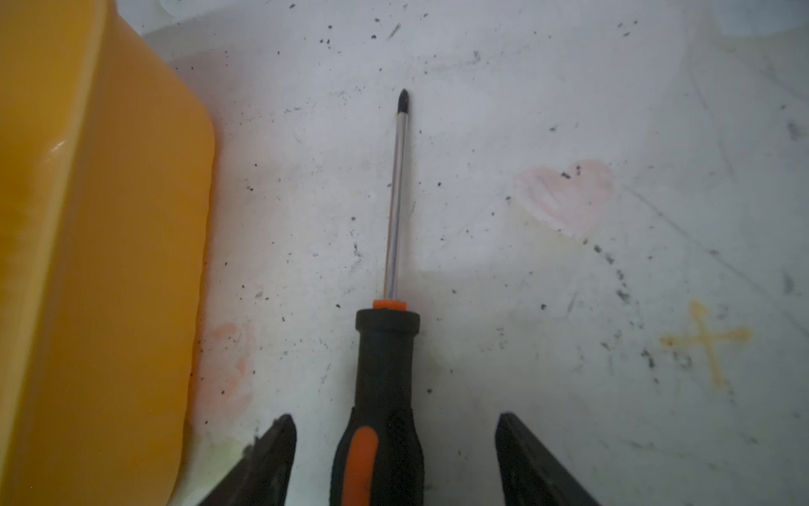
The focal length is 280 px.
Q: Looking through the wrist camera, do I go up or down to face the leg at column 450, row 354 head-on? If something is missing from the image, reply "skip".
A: skip
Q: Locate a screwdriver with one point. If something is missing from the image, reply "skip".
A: column 384, row 372
